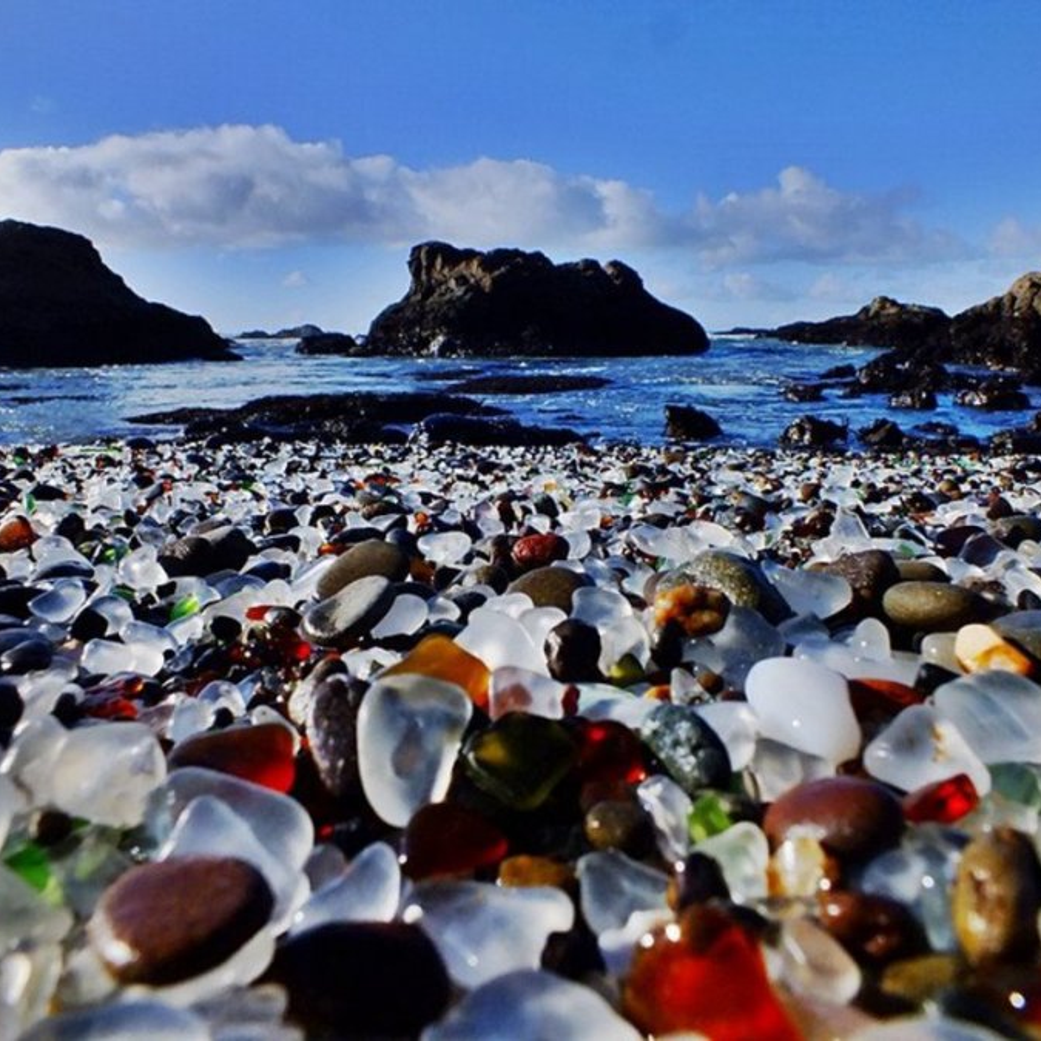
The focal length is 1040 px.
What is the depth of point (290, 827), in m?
0.129
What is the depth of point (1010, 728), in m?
0.142
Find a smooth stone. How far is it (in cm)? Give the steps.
Position in the image: (178, 918)
Endpoints: (93, 946), (269, 887)
Span in the image = sqrt((269 - 93)^2 + (946 - 887)^2) = 186 px
Actual span ≈ 2.0 cm
Distance = focal length * actual span / span in the image = 1040 * 2.0 / 186 = 11.2 cm
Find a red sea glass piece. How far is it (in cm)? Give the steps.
Position in the image: (242, 754)
Endpoints: (173, 750), (293, 758)
Span in the image = sqrt((293 - 173)^2 + (758 - 750)^2) = 120 px
Actual span ≈ 1.7 cm
Distance = focal length * actual span / span in the image = 1040 * 1.7 / 120 = 14.7 cm
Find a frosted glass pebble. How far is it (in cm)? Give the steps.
Position in the image: (488, 926)
Endpoints: (404, 919), (569, 927)
Span in the image = sqrt((569 - 404)^2 + (927 - 919)^2) = 165 px
Actual span ≈ 1.9 cm
Distance = focal length * actual span / span in the image = 1040 * 1.9 / 165 = 12.0 cm
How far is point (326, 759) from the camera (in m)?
0.147
